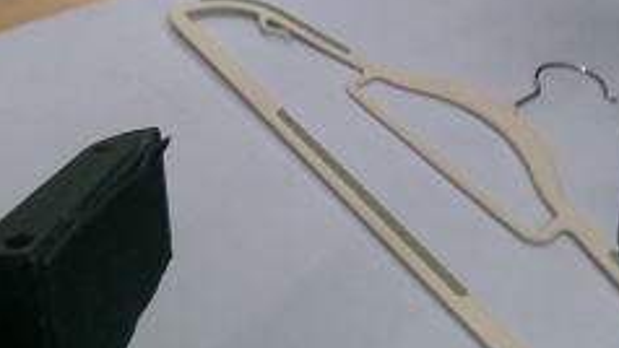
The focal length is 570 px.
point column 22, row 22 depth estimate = 43.3 cm.
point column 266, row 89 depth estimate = 35.2 cm.
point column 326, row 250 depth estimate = 27.1 cm.
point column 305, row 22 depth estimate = 40.8 cm.
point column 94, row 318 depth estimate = 7.7 cm.
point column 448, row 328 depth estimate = 24.4 cm.
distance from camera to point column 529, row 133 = 32.6 cm.
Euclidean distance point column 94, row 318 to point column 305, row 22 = 35.7 cm.
